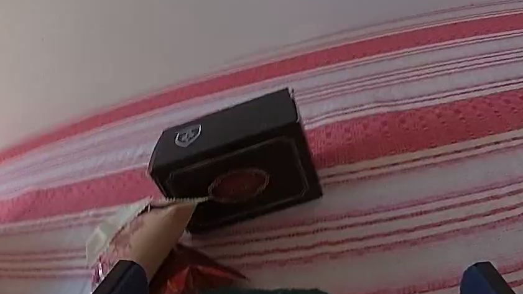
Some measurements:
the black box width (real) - 8.8 centimeters
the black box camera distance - 20.5 centimeters
